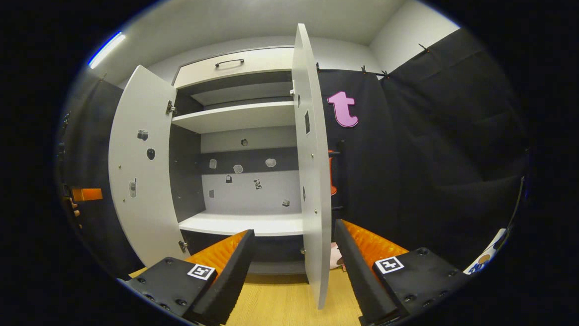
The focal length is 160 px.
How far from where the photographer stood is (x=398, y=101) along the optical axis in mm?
902

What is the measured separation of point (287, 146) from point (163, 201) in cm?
60.6

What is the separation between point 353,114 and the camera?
3.234 ft

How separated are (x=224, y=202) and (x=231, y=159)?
0.255m

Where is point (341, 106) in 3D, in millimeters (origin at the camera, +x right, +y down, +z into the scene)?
(354, -434, 988)

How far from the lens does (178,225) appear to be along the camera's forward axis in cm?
44.9

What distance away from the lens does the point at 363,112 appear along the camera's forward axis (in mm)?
983

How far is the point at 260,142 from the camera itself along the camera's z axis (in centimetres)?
77.0

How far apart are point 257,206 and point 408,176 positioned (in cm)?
95.8

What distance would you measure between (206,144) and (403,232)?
4.529 feet

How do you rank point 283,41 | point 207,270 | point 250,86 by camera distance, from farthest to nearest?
point 283,41, point 250,86, point 207,270

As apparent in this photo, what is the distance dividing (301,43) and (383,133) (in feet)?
3.156

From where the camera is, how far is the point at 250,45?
4.702ft

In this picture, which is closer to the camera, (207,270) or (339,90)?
(207,270)

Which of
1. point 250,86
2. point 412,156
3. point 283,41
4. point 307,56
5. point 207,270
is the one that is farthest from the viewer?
point 283,41

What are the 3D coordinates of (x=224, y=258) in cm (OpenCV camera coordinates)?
(-4.6, 7.6, 8.7)

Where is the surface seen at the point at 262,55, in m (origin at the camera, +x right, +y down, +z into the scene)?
(-0.104, -0.456, 0.469)

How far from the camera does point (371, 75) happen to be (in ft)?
3.373

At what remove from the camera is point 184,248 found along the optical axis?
0.427 metres

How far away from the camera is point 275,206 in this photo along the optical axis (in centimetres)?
75.6

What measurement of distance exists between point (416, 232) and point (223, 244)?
1.127 meters

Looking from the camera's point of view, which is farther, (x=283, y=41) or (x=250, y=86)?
(x=283, y=41)

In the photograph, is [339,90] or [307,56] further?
[339,90]
